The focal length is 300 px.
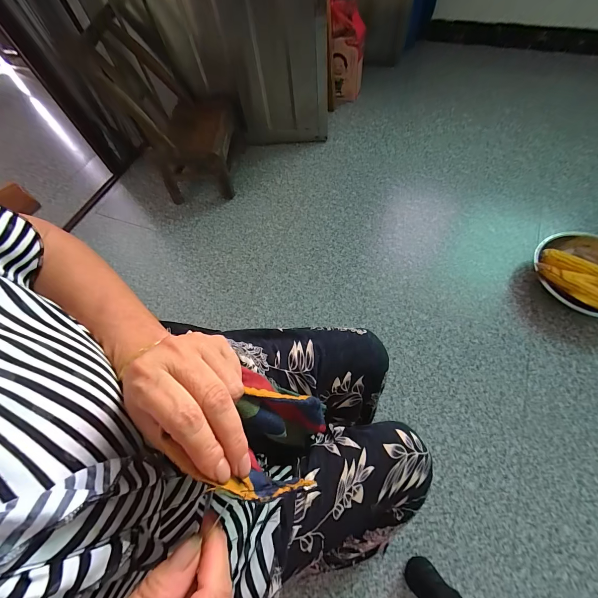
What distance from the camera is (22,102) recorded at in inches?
67.40

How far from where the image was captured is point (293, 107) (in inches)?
46.87

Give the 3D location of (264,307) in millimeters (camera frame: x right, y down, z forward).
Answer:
(-109, 26, 944)

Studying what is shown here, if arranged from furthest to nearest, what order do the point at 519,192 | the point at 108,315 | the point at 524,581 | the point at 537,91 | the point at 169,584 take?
1. the point at 537,91
2. the point at 519,192
3. the point at 524,581
4. the point at 108,315
5. the point at 169,584

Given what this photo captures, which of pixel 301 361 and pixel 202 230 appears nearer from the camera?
pixel 301 361

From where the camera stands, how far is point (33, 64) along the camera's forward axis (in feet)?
3.014

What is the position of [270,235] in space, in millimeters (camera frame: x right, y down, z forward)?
(-102, -228, 1064)

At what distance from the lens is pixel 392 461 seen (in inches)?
14.53

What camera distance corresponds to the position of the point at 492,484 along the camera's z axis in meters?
0.685

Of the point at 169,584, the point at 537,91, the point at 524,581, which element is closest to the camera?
the point at 169,584

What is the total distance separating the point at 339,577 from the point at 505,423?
1.715ft

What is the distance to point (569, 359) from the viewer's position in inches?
31.76

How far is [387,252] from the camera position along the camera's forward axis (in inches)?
40.05

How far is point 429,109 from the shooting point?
4.409 ft

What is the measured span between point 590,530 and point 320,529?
705 mm

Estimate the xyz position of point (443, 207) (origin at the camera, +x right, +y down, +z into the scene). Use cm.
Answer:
(53.3, -33.7, 109.7)

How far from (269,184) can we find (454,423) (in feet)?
3.303

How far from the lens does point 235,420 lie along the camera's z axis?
0.166 m

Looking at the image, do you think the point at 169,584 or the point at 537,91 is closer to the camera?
the point at 169,584

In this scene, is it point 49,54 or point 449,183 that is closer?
point 49,54

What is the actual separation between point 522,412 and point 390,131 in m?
1.184

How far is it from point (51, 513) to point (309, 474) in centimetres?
29.0

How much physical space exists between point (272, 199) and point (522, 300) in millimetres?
897
